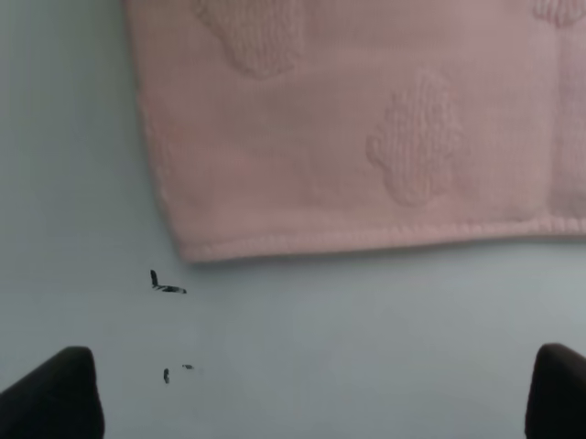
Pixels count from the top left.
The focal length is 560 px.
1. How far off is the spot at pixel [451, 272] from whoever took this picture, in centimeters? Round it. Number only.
18
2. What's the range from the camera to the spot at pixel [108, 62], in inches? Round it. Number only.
7
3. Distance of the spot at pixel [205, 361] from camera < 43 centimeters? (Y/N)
Y.
